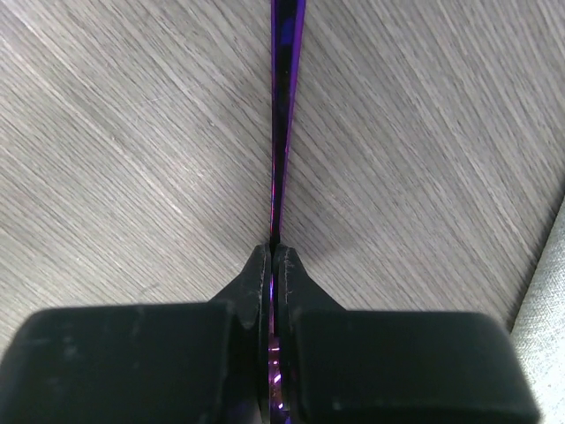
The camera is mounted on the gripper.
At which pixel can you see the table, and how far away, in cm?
<132, 132>, 13.1 centimetres

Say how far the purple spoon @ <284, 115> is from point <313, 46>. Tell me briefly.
Roughly 2.6 centimetres in a straight line.

